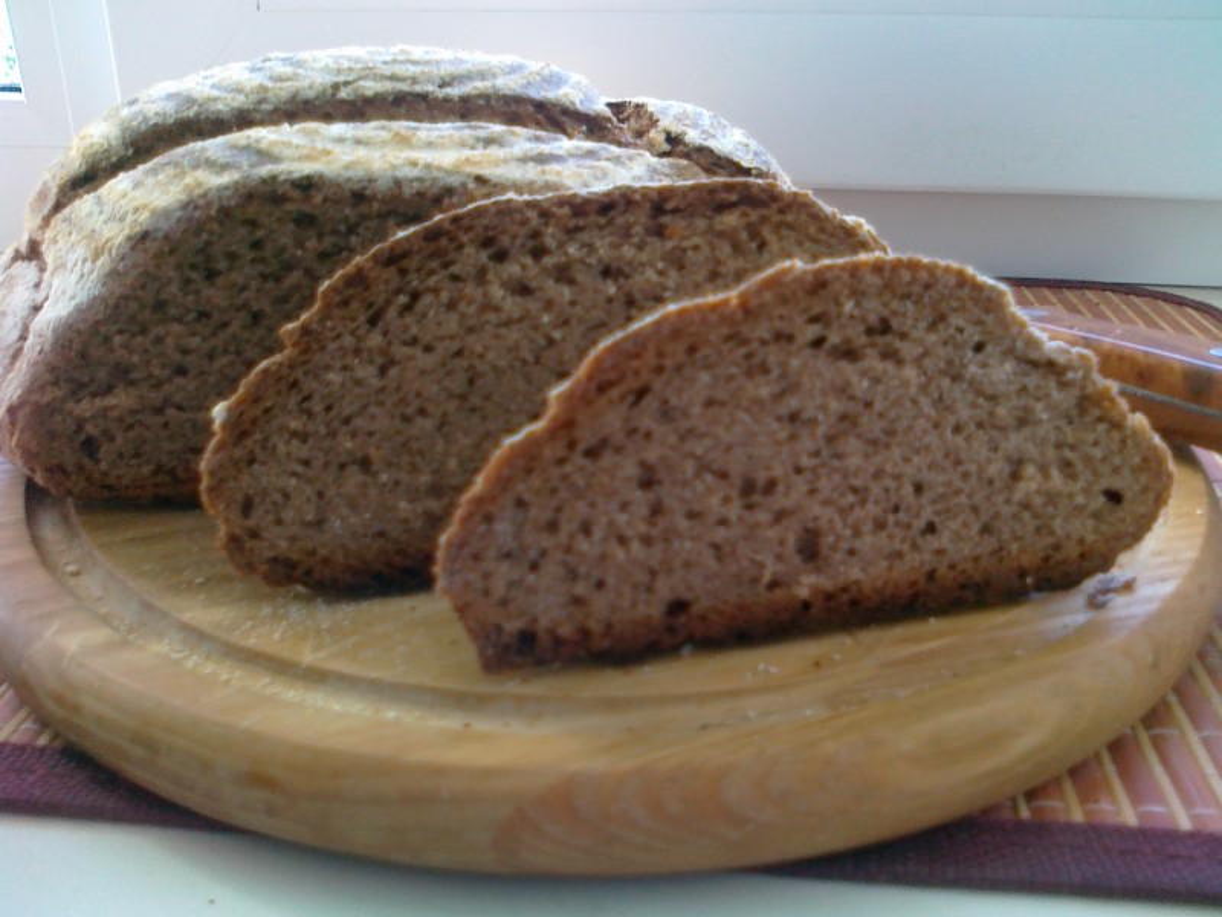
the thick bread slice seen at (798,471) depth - 31.6 cm
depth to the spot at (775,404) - 31.2 cm
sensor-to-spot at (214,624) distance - 32.8 cm
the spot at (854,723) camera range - 29.3 cm
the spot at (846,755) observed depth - 28.8 cm
